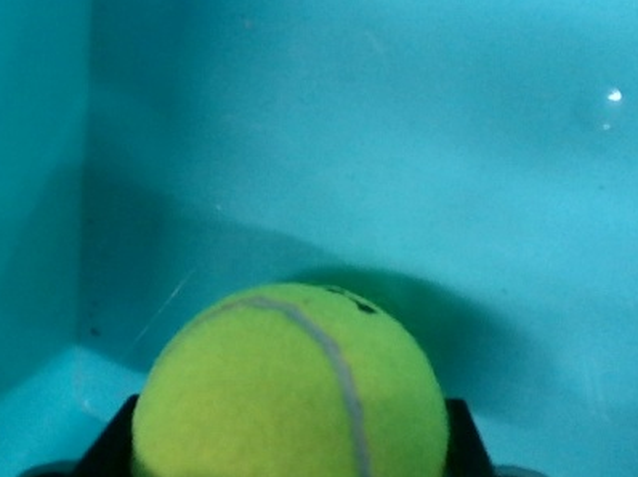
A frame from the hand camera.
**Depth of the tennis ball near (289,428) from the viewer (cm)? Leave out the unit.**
11.4

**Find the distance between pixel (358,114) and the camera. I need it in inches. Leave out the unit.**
5.1

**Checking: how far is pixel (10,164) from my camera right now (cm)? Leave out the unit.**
13.5

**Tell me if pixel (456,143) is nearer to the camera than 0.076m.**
No.

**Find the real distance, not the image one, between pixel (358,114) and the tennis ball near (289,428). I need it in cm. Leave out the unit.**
6.4

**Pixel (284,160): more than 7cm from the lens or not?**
Yes.

